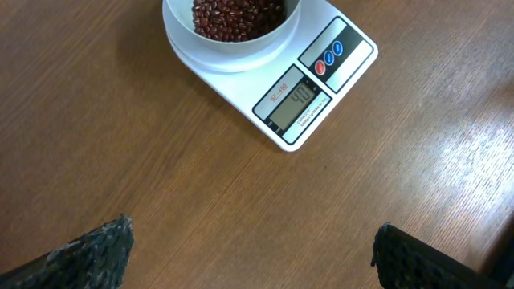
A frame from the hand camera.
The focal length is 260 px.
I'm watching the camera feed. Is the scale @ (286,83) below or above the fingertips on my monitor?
above
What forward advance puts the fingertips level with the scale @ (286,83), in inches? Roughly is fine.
8
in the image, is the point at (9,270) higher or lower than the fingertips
lower
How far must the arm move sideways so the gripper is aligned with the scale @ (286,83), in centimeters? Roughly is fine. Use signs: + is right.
3
